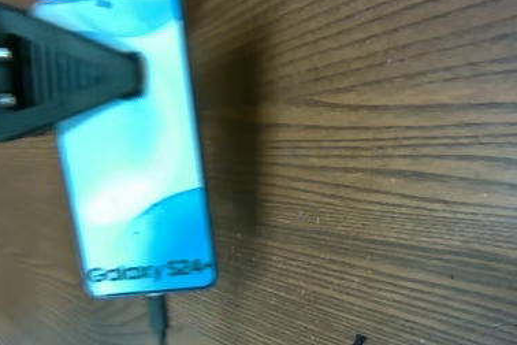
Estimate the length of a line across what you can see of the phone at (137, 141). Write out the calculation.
Real span ~ 7.5 cm
Opposite edges: (61, 152), (197, 133)
Span in the image = sqrt((197 - 61)**2 + (152 - 133)**2) = 137 px
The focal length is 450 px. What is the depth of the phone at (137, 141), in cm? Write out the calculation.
Distance from the camera = focal length * real span / span in the image = 450 * 7.5 / 137 = 24.6 cm
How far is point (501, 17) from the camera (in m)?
0.176
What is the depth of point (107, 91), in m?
0.217
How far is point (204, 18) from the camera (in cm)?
30.8
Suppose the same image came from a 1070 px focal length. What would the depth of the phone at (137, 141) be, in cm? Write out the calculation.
Distance from the camera = focal length * real span / span in the image = 1070 * 7.5 / 137 = 58.6 cm
